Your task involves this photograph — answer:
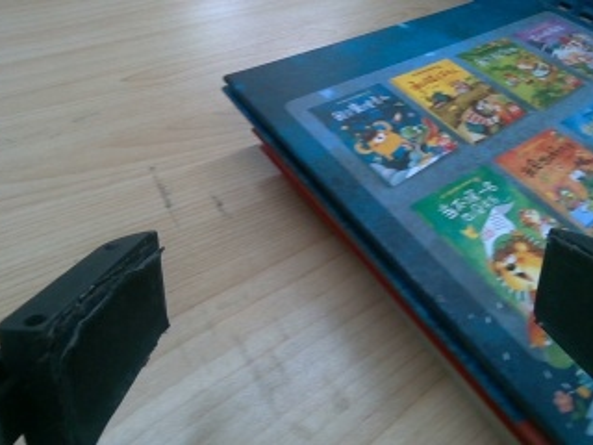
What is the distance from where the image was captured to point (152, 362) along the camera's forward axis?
0.14 metres

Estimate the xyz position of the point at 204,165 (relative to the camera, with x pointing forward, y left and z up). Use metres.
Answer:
(0.204, 0.046, 0.029)

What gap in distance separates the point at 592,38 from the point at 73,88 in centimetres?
29.7

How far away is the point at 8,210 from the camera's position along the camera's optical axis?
0.18 metres

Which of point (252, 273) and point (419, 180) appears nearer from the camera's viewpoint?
point (419, 180)

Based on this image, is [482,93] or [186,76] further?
[186,76]

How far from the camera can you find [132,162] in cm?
20.3

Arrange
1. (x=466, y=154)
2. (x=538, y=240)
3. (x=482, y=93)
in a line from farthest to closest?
(x=482, y=93)
(x=466, y=154)
(x=538, y=240)

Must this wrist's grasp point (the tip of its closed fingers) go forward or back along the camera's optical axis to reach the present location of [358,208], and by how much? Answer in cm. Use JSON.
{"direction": "forward", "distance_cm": 2.5}

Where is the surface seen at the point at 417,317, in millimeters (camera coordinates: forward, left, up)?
(130, -40, -31)

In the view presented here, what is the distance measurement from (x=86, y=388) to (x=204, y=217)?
0.12 m

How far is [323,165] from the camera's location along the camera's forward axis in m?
0.15

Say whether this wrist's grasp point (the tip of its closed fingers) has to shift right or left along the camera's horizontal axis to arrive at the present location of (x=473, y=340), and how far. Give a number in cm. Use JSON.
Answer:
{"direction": "right", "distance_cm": 3.6}

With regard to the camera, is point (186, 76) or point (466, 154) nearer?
point (466, 154)

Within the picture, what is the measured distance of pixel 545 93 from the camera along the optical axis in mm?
184

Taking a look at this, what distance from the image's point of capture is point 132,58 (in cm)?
25.9

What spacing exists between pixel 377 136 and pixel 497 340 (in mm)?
87

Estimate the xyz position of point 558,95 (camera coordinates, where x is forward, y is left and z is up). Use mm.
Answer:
(183, -122, 59)

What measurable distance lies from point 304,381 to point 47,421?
0.10 metres

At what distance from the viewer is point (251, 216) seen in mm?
187

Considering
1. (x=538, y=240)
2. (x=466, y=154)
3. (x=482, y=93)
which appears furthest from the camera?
(x=482, y=93)

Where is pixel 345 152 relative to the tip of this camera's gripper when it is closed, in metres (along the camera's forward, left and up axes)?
(0.042, -0.006, 0.033)

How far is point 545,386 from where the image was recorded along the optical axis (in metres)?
0.10

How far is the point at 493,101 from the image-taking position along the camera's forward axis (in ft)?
0.58

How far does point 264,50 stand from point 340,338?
206 millimetres

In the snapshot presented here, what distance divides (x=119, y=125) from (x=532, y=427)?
22.2 centimetres

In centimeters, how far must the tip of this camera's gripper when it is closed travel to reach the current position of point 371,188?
3.9
